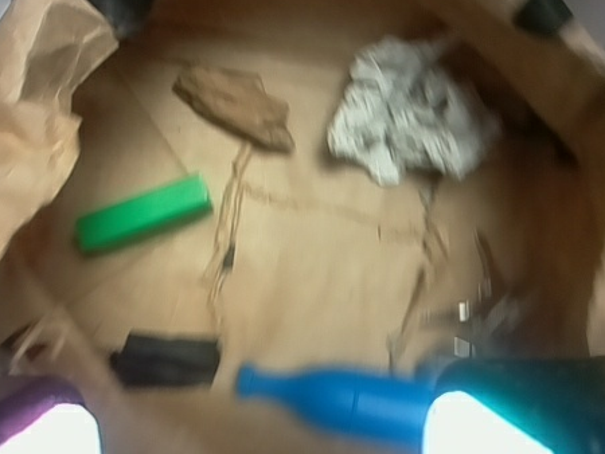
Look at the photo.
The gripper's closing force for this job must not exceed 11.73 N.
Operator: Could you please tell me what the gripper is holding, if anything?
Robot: The gripper does not appear to be holding anything.
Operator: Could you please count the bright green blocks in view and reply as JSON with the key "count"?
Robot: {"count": 1}
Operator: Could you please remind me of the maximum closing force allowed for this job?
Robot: 11.73 N
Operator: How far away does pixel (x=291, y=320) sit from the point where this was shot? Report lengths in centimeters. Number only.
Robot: 23.5
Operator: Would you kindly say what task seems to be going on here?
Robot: The robot seems to be picking or sorting mixed items lying on a brown, cardboard-like surface.
